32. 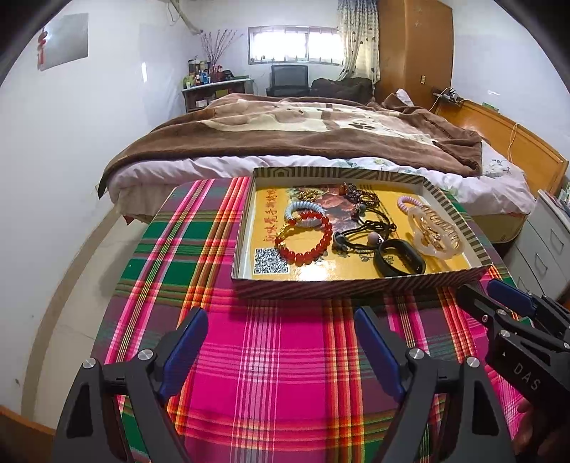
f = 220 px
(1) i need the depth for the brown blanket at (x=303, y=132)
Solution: approx. 75.0 cm
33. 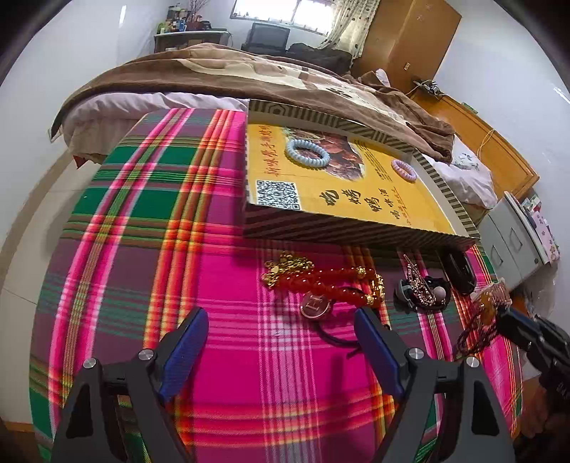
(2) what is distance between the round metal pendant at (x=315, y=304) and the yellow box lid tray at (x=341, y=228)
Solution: approx. 6.1 cm
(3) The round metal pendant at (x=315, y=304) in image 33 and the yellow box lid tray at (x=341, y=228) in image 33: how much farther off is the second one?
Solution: approx. 2.5 cm
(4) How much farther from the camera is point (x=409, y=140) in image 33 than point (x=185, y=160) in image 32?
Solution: 14.4 cm
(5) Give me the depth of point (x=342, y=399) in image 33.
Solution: approx. 11.0 cm
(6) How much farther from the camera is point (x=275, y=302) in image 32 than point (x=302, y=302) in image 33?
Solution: 7.2 cm
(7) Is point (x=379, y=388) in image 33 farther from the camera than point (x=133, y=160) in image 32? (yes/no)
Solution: no
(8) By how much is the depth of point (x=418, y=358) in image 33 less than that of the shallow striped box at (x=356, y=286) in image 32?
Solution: 13.0 cm
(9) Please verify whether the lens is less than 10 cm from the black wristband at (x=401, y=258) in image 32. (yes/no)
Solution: no
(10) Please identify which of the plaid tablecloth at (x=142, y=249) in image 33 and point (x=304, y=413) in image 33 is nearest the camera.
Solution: point (x=304, y=413) in image 33
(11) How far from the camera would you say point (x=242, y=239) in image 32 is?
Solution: approx. 24.4 cm
